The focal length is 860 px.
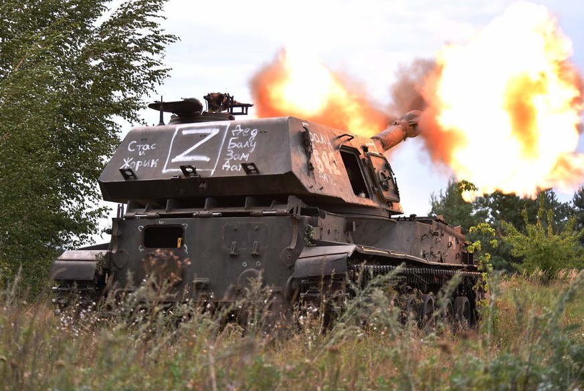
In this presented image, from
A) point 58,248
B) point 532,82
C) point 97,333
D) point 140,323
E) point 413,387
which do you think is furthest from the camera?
point 58,248

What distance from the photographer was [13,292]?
5938 mm

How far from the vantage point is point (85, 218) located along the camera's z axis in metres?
17.5

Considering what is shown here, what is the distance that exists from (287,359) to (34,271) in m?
10.2

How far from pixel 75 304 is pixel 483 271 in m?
7.70

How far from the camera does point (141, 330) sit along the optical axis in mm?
5020

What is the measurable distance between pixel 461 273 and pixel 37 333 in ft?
26.3

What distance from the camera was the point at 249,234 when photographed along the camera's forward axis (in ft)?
31.6

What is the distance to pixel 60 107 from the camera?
60.2 feet

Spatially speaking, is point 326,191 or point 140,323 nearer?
point 140,323

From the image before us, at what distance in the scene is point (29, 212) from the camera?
15.0 meters

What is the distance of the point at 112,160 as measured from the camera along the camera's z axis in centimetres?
1110

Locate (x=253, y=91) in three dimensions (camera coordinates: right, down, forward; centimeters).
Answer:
(-62, -167, 1384)

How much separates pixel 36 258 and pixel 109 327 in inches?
277

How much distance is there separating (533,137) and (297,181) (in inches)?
232

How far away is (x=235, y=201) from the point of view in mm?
10547

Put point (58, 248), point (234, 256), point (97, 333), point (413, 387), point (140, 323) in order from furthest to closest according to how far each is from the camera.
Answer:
point (58, 248), point (234, 256), point (97, 333), point (140, 323), point (413, 387)

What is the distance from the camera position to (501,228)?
40719 millimetres

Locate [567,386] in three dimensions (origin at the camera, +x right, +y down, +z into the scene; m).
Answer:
(1.71, 1.19, 5.37)

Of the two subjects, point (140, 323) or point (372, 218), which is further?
point (372, 218)

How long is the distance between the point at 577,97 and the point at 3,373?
37.9 feet

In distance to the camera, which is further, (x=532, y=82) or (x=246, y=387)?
(x=532, y=82)

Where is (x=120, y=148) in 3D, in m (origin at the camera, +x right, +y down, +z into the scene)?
(-2.23, -0.61, 11.23)
